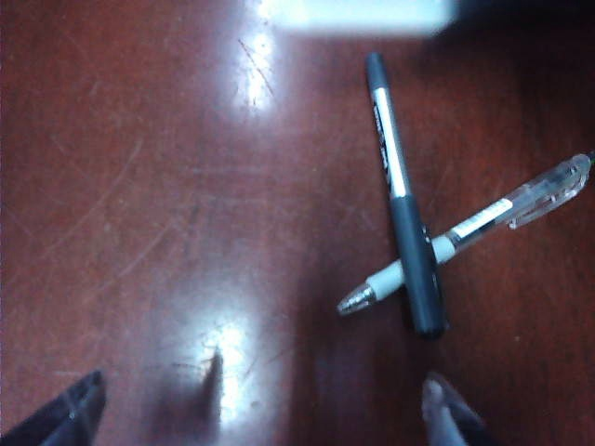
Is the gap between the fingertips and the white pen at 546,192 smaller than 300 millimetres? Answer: yes
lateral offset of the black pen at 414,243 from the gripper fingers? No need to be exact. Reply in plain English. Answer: Should be 53 millimetres to the right.
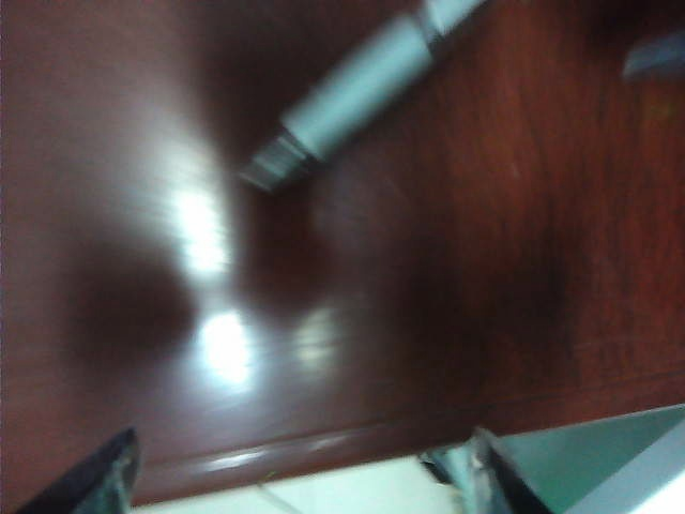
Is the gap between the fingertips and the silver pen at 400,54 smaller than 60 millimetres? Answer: no
